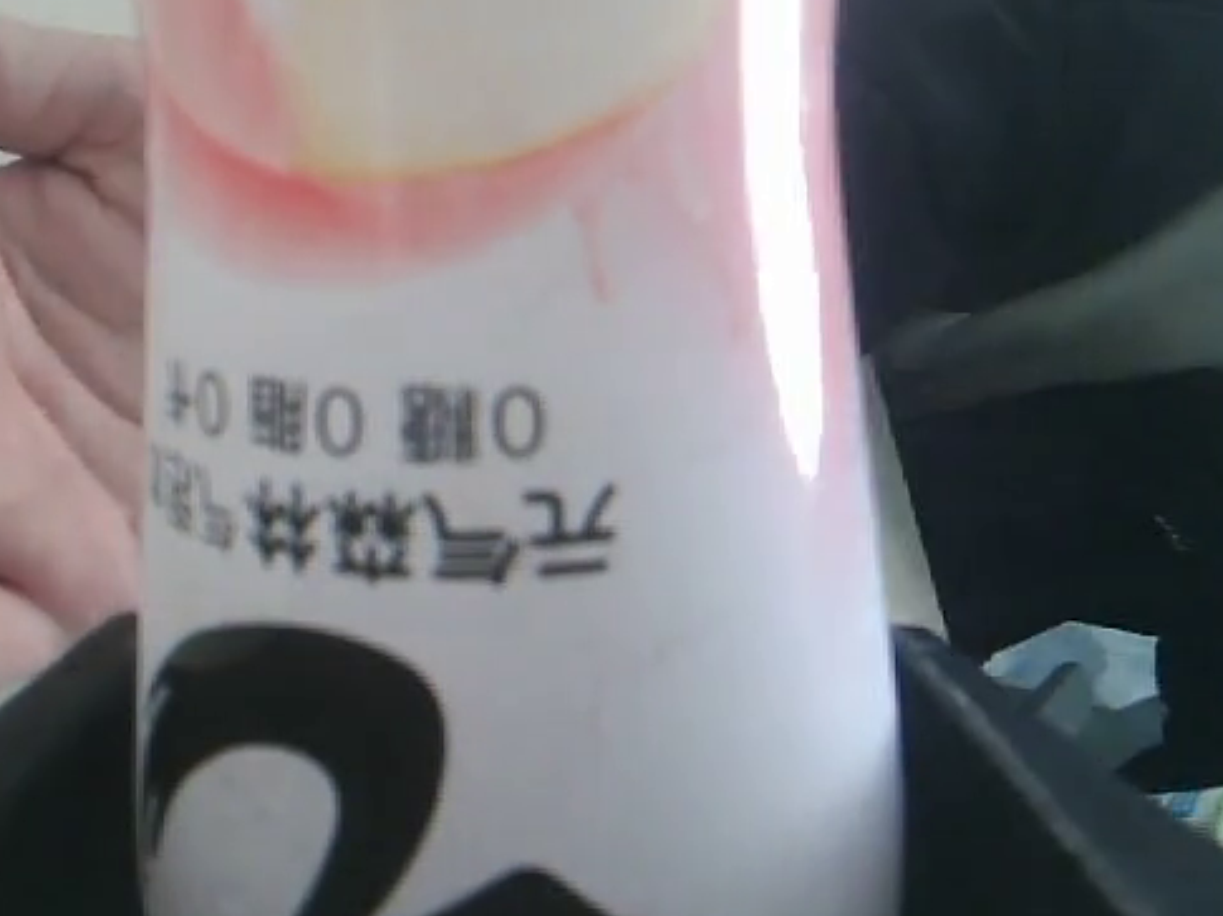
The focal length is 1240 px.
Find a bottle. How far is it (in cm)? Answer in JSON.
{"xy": [518, 712], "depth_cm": 7.7}
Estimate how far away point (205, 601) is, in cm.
8.2
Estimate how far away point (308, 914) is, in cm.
8.1
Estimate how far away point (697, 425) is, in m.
0.08
